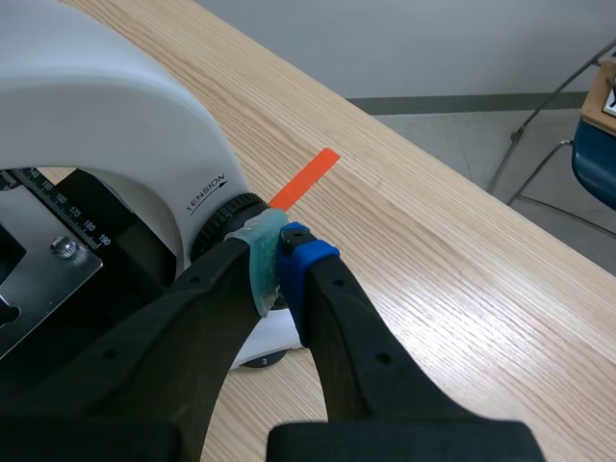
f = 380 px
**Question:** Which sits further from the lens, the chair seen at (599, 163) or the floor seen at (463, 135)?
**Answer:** floor

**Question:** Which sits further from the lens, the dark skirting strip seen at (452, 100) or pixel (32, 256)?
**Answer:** dark skirting strip seen at (452, 100)

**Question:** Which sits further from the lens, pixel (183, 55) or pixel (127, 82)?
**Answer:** pixel (183, 55)

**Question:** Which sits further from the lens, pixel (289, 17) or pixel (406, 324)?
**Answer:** pixel (289, 17)

